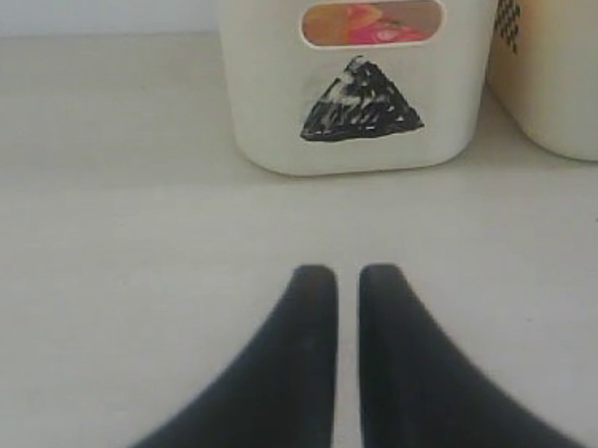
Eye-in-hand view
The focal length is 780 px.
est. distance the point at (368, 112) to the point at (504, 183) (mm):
99
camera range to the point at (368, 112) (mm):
448
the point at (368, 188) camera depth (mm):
475
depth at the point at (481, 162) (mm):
494
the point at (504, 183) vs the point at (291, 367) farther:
point at (504, 183)
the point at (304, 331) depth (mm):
95
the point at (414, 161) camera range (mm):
476
